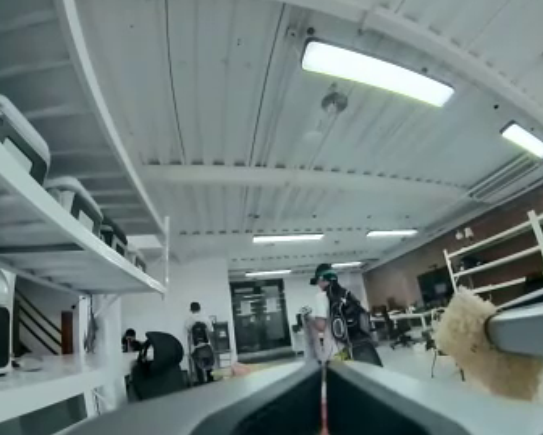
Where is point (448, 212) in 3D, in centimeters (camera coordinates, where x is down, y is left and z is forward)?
(-17.7, -364.6, 426.5)

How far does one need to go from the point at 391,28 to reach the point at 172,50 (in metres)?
1.469

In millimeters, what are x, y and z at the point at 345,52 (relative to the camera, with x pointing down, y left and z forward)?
(-997, -393, 1290)

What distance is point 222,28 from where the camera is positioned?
1480 millimetres

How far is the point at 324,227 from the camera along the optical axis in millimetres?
4757

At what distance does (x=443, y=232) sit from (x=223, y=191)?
14.722 feet

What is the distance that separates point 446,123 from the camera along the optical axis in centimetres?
223.5

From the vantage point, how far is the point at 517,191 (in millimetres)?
3162

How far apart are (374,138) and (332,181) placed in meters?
0.769

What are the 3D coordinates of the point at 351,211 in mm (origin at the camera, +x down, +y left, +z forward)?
(-131, -1400, 4171)

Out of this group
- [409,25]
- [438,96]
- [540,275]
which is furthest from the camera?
[540,275]

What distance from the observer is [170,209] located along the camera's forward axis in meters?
3.589

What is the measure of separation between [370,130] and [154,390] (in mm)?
2724

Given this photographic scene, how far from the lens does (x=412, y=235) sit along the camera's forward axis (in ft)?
15.721

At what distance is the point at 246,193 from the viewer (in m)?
3.414

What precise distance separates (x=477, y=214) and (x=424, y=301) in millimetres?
2215

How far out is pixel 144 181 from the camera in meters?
2.677

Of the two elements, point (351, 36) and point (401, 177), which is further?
point (401, 177)

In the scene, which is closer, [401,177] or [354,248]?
[401,177]

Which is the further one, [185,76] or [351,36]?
[185,76]

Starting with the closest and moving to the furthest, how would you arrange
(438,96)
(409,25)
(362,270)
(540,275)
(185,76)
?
(409,25) < (438,96) < (185,76) < (540,275) < (362,270)

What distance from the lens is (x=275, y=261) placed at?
538.3 cm

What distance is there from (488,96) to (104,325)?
3.923 m
